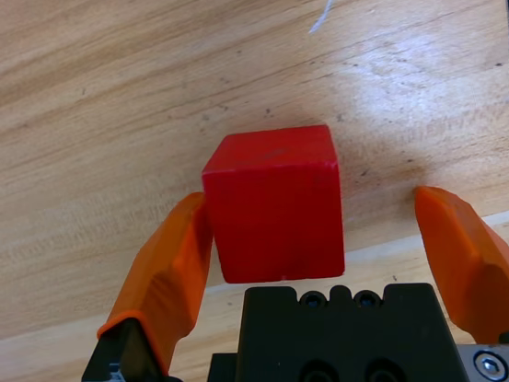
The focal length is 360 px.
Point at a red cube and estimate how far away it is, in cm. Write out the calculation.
Location: (271, 181)
Edge pixels: (208, 211), (340, 199)
Size in the image = √((340 - 208)² + (211 - 199)²) = 133 px
True size ≈ 3.9 cm
Depth = focal length × true size / size in the image = 360 × 3.9 / 133 = 10.6 cm
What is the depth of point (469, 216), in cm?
11.5
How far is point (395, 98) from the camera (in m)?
0.133
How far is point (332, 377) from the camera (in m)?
0.066
